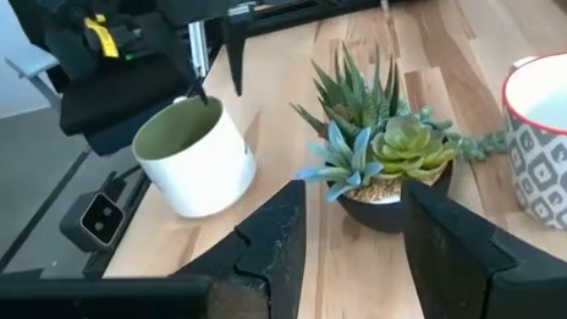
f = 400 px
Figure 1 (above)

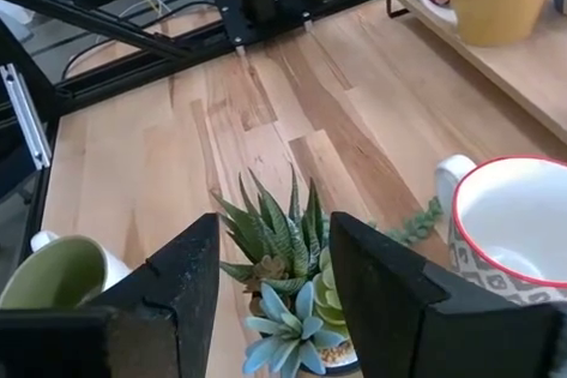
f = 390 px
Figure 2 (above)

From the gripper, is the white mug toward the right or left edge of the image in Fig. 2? Right.
